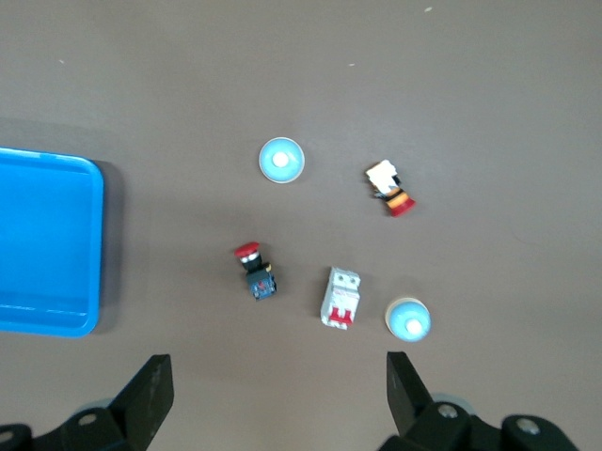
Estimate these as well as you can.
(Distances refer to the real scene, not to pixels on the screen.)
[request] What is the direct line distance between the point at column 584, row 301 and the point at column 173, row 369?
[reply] Best guess: 0.642 m.
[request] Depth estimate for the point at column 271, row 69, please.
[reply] Estimated at 0.505 m.
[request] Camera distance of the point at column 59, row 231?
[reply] The point at column 59, row 231 sits about 0.533 m away.
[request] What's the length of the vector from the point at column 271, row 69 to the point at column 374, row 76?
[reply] Around 0.144 m.
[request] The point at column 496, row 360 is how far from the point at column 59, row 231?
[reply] They're about 0.692 m apart.
